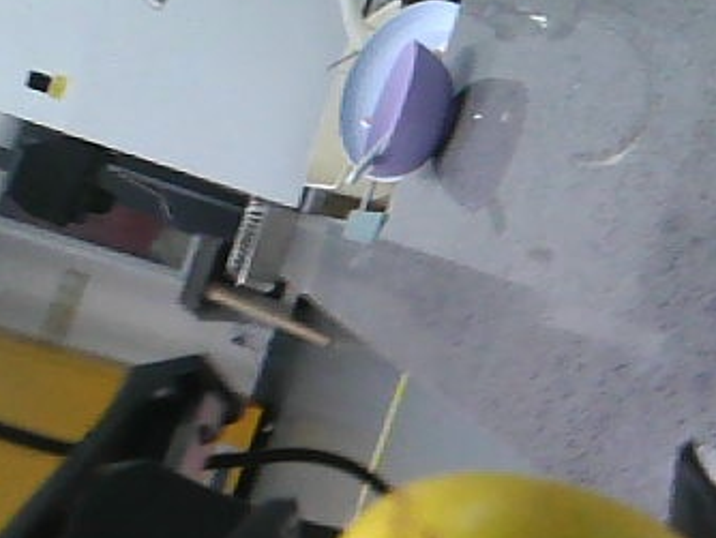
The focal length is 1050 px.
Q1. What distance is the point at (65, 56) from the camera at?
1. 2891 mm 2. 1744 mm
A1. 2

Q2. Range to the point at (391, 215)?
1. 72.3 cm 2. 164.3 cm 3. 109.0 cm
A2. 3

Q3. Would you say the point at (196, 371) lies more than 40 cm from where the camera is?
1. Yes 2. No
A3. 2

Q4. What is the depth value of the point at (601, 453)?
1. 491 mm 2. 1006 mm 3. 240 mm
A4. 1

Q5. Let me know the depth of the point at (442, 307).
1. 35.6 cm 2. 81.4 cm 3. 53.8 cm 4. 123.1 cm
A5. 2

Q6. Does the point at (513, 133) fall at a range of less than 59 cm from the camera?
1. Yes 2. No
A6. 2

